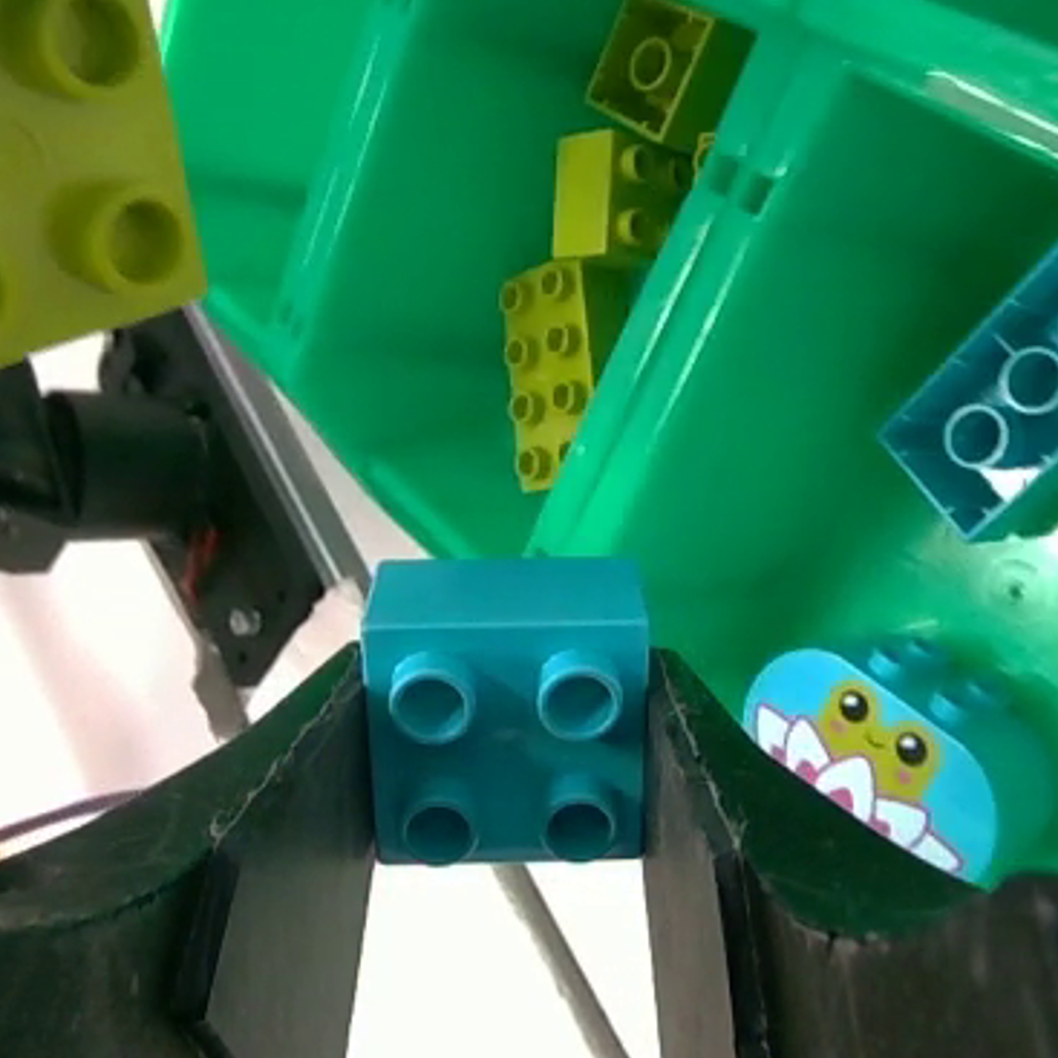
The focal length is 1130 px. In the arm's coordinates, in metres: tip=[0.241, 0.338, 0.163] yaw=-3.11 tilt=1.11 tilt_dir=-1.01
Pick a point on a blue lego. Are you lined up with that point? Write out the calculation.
Blue lego: pixel (508, 667)
Spot straight below the gripper: (994, 618)
Error right in the image ≈ 0.017 m (measured parallel to the ground, though from here the point appears left of the landing spot)
Error up in the image ≈ 0.002 m
Image right, in the arm's axes = (cos(yaw), sin(yaw)) = (cos(-3.11), sin(-3.11)) = (-1.000, -0.032)
Image up, in the arm's axes = (-sin(yaw), cos(yaw)) = (0.032, -1.000)
Move = error right × image right + error up × image up = 0.017 × (-1.000, -0.032) + 0.002 × (0.032, -1.000) = (-0.017, -0.003) m
Goal = tip + move = (0.241, 0.338) + (-0.017, -0.003) = (0.224, 0.335) m
Distance to move = √((-0.017)² + (-0.003)²) = 0.017 m
Lined up (within 0.02 m)? 0.017 < 0.02, so yes
